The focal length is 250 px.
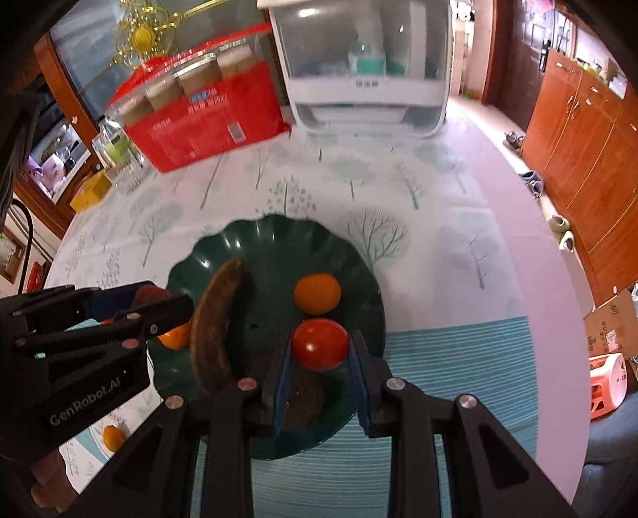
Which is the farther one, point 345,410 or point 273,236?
point 273,236

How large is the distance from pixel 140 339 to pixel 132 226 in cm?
39.6

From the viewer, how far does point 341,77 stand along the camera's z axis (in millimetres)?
256

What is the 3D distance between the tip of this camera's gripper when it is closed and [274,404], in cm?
6.1

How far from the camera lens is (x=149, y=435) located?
0.047 metres

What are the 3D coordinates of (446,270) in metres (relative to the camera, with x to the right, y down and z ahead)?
(0.132, -0.004, 0.229)

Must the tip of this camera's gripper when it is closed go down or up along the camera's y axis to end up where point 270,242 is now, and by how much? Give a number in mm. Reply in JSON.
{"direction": "up", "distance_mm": 70}

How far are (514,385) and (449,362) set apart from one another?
82 millimetres

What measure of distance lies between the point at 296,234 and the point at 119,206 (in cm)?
46.6

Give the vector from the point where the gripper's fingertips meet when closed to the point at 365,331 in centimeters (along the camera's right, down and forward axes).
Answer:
(3.6, 1.0, 6.1)

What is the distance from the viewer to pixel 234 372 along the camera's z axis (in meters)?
0.198

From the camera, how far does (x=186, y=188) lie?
36.1 cm

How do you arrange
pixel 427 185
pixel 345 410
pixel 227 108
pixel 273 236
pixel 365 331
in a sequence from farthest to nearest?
pixel 227 108, pixel 427 185, pixel 273 236, pixel 365 331, pixel 345 410

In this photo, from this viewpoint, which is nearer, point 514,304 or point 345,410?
point 345,410

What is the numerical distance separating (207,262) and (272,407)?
0.222m

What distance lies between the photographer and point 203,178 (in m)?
0.365

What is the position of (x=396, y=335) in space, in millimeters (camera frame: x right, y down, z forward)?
(69, 55, 208)

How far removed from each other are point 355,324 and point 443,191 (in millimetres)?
217

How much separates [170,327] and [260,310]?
0.119 m

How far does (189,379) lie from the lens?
0.200 metres

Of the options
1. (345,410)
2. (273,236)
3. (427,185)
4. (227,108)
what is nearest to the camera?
(345,410)

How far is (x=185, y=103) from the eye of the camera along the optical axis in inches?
10.76

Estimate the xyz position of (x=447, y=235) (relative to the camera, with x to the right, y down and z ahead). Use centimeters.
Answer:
(14.5, -4.4, 24.8)

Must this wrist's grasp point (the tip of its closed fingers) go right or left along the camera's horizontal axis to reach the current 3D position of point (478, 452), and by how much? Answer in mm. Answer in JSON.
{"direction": "right", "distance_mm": 42}

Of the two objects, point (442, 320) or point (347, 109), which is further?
point (347, 109)

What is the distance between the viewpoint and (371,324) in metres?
0.192

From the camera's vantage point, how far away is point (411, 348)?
200 millimetres
